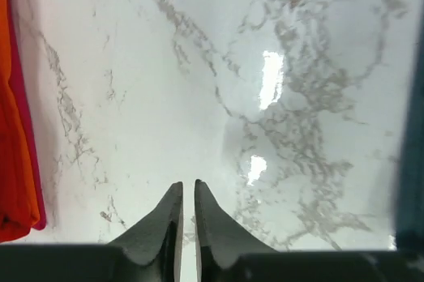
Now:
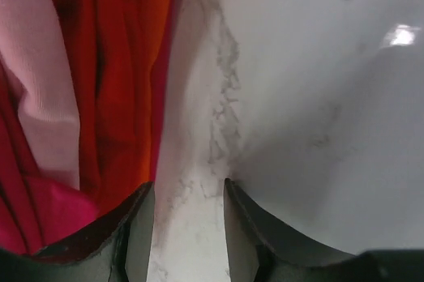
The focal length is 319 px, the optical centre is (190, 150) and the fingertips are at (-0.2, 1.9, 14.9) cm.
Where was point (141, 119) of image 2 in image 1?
[9, 116]
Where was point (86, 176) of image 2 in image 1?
out of view
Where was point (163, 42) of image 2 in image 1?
[13, 62]
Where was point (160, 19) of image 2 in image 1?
[5, 46]
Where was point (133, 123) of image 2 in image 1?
[3, 119]
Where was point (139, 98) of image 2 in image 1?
[4, 101]
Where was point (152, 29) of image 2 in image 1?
[1, 53]
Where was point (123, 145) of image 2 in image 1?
[1, 137]
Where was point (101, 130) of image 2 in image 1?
out of view
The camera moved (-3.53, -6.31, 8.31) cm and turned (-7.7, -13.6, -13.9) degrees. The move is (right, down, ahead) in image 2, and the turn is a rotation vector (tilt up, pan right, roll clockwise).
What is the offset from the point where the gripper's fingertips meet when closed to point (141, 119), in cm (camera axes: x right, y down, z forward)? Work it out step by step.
In image 1: (9, 116)
Lens distortion: small
Corrected for the turn = (9, 116) rotated by (7.7, 13.6, 13.9) degrees = (111, 46)
Shift in y = 46 − 119 = -73 px
Pixels from centre = 46 − 150 = -104 px
Depth = (focal length × move down − pixels from centre × move ahead) ÷ shift = (319 × (-6.31) − (-104) × 8.31) ÷ (-73) = (-2012.89 − (-864.24)) ÷ (-73) = -1148.65 ÷ (-73) = 15.7 cm
Right of the camera = (x − centre x) × depth ÷ focal length = (141 − 190) × 15.7 ÷ 319 = -2.4 cm
Down from the camera = (y − centre y) × depth ÷ focal length = (119 − 150) × 15.7 ÷ 319 = -1.5 cm
Offset = (right, down, depth) − fingertips = (-2.4, -1.5, 15.7) − (-0.2, 1.9, 14.9) = (-2.2, -3.4, 0.8) cm
Between the fingers? no
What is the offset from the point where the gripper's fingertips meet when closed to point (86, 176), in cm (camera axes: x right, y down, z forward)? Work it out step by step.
In image 1: out of view, so can't triangulate
Estimated depth ≈ 14.3 cm
Right of the camera = (x − centre x) × depth ÷ focal length = (86 − 190) × 14.3 ÷ 319 = -4.7 cm
Down from the camera = (y − centre y) × depth ÷ focal length = (176 − 150) × 14.3 ÷ 319 = 1.2 cm
Offset = (right, down, depth) − fingertips = (-4.7, 1.2, 14.3) − (-0.2, 1.9, 14.9) = (-4.5, -0.7, -0.6) cm
Between the fingers? maybe
